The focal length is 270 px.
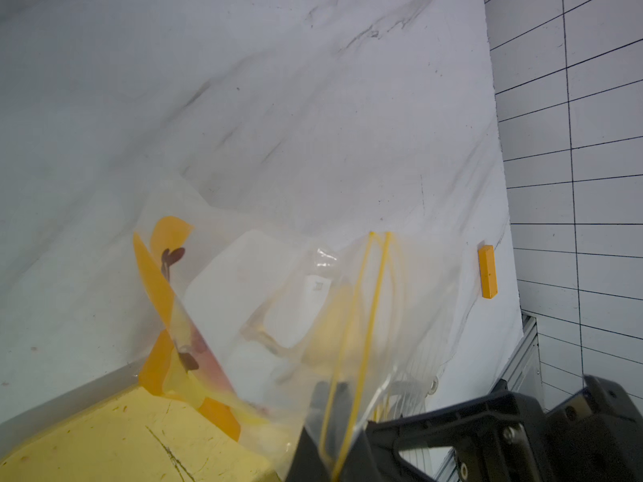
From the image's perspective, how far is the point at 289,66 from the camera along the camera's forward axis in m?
0.268

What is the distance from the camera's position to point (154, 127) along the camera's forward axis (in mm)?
207

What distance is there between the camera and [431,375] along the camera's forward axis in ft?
1.384

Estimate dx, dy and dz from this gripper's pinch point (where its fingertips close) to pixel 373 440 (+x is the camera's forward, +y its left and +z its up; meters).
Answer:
(0.030, -0.022, -0.036)

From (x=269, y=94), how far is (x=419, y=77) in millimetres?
242

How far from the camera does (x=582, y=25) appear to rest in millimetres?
440

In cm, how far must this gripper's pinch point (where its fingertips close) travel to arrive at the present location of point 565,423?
11.9

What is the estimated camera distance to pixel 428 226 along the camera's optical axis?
40.6 cm

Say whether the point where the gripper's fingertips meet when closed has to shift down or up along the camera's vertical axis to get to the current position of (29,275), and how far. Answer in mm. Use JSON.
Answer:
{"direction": "up", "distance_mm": 31}

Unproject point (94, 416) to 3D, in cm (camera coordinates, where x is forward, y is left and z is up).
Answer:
(19.0, 15.7, -11.4)

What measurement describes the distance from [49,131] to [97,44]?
6.4 centimetres

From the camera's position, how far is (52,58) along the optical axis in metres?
0.175

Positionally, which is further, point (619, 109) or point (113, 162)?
point (619, 109)

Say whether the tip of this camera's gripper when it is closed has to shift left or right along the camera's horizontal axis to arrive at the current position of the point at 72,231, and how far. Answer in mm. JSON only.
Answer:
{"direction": "left", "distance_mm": 167}

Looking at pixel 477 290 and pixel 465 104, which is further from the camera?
pixel 477 290

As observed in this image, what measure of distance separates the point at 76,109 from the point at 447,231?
0.450 metres

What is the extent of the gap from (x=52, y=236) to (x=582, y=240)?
2.548ft

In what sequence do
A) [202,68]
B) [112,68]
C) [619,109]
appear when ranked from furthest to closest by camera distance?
[619,109]
[202,68]
[112,68]

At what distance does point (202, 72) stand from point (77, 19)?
0.076 m

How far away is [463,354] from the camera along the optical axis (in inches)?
18.88

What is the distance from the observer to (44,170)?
0.175 meters

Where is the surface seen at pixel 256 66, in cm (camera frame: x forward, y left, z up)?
(24.9, 5.8, 15.0)

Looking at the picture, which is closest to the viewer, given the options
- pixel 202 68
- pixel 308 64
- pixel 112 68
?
pixel 112 68

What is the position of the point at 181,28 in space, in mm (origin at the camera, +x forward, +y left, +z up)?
(214, 109, 155)

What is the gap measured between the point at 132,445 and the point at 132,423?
0.62 inches

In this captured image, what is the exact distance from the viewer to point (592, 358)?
22.72 inches
